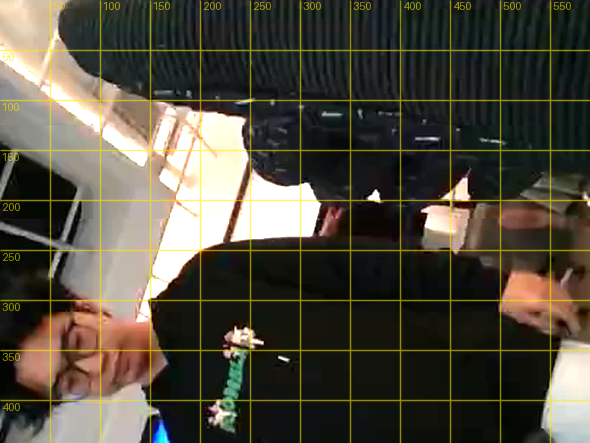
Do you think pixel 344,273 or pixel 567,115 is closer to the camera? pixel 567,115
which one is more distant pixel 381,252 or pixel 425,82 pixel 381,252
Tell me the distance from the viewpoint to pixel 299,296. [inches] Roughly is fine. 31
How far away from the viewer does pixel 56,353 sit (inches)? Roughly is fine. 30
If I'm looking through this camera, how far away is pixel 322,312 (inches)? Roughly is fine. 30
